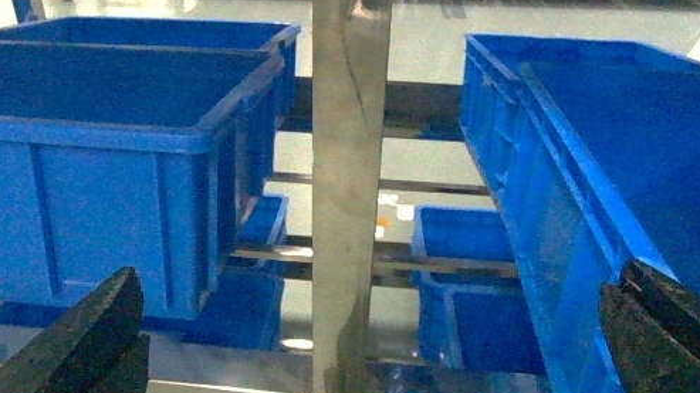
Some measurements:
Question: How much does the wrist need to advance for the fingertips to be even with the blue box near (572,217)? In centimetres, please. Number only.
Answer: 25.9

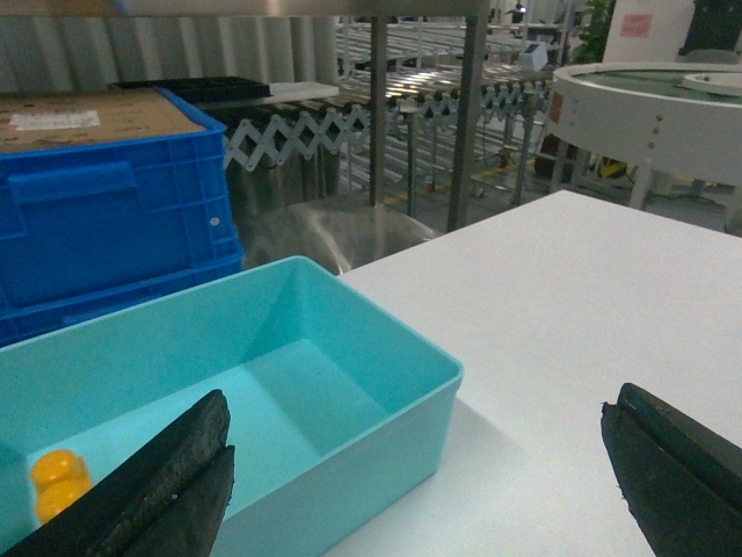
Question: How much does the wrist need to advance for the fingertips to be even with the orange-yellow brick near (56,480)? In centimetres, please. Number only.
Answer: 13.1

